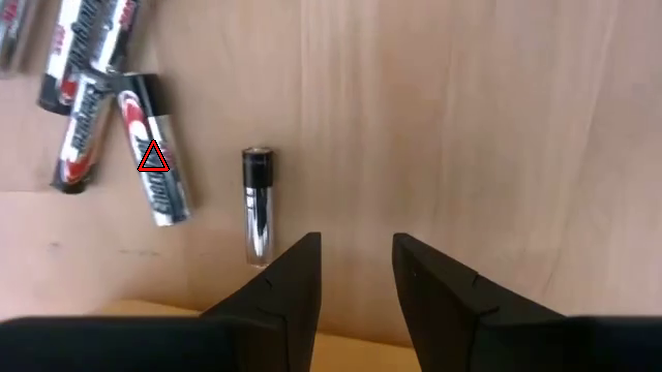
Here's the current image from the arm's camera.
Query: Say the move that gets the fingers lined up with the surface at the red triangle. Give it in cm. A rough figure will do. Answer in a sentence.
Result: I'd say 7 cm left and 3 cm up.
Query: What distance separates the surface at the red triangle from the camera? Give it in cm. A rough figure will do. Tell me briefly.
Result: About 11 cm from the camera.
